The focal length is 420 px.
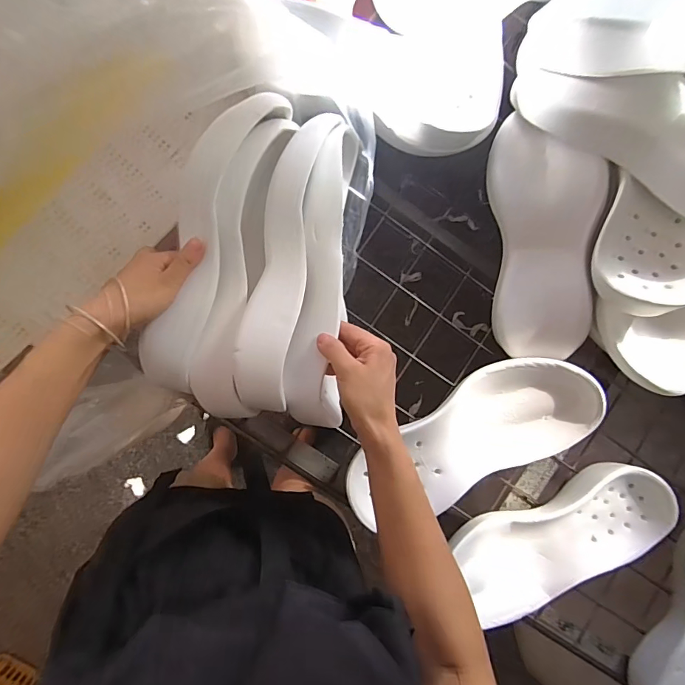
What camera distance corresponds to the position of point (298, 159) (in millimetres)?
403

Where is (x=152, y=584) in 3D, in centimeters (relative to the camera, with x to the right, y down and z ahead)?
(-17.4, 22.2, 38.3)

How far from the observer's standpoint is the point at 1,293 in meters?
0.460

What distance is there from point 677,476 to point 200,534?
641mm

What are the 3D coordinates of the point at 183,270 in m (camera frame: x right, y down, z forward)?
(-0.149, -0.068, 0.392)

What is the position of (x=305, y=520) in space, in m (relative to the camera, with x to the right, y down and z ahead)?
(-0.048, 0.232, 0.544)

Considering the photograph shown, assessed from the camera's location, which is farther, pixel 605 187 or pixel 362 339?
pixel 605 187

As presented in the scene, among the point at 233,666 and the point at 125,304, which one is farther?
the point at 125,304

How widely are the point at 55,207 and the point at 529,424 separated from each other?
23.50 inches

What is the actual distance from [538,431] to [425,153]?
364 mm

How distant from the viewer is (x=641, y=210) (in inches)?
17.75

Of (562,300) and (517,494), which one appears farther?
(517,494)

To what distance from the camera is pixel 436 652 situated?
321 mm

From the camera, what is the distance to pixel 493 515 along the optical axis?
1.724 feet

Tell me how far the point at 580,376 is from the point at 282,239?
14.38 inches

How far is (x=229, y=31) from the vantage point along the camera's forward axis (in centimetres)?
33.5

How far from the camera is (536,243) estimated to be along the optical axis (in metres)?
0.479

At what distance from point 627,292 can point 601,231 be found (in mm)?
77

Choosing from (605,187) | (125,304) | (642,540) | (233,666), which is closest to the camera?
(233,666)

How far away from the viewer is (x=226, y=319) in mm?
411

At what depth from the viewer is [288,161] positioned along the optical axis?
40.4 centimetres

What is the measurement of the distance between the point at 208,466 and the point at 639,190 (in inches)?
35.01

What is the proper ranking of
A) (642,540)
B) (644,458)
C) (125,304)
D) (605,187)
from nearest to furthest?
(125,304) → (605,187) → (642,540) → (644,458)
